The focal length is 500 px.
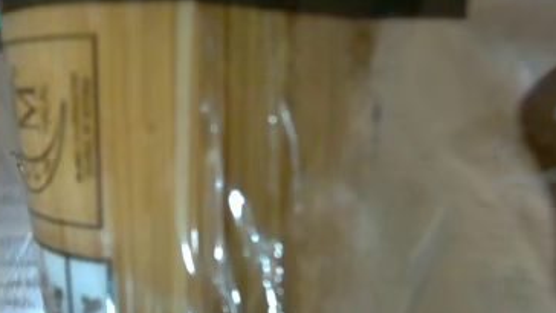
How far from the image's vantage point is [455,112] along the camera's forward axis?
0.10 m

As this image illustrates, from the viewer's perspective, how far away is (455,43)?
0.10 metres

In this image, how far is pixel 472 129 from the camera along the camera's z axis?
10.3 centimetres

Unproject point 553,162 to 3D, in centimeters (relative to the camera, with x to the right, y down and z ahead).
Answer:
(5.2, 0.1, 10.4)

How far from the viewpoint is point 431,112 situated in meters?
0.10

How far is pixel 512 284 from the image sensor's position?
0.11 m

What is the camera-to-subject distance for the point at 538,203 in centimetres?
10.5

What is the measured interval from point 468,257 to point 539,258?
14mm

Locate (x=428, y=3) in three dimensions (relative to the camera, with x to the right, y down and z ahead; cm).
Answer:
(2.7, -2.8, 9.9)

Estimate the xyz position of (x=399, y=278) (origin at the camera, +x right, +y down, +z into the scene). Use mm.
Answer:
(24, 25, 104)

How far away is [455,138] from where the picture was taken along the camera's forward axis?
103 millimetres

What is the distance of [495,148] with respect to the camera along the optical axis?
4.08 inches

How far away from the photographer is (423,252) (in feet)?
0.34

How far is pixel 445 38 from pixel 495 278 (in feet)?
0.16
